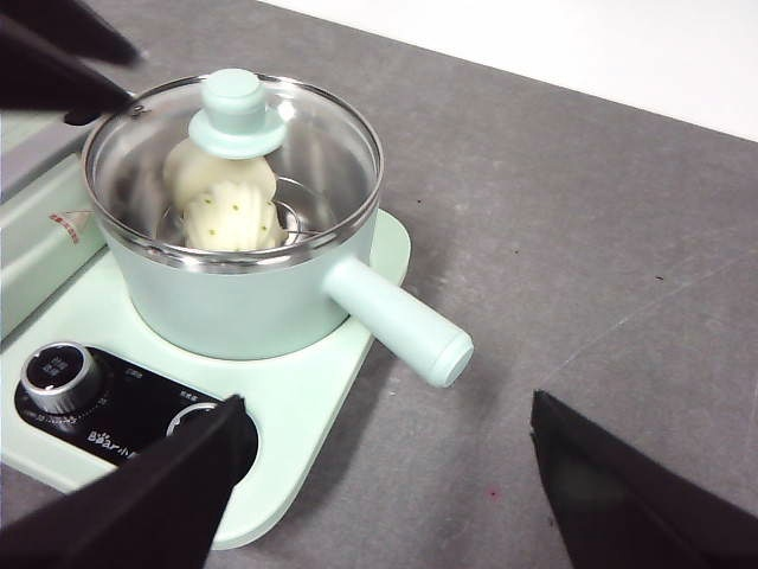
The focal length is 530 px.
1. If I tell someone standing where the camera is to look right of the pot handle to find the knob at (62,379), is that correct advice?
no
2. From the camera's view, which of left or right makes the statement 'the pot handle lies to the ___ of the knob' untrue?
left
